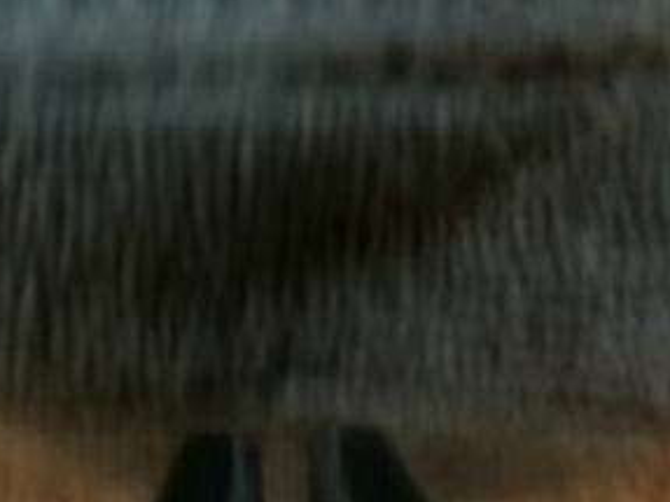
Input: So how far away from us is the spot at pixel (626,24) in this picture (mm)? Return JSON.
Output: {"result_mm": 120}
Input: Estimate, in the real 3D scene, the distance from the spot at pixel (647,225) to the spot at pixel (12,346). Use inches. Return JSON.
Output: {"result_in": 2.2}
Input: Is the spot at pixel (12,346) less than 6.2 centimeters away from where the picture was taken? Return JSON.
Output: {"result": false}
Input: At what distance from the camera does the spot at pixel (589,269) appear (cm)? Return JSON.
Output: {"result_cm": 12.6}
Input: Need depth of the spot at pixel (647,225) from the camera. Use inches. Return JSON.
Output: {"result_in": 4.9}
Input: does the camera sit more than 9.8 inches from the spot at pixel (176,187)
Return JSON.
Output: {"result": false}
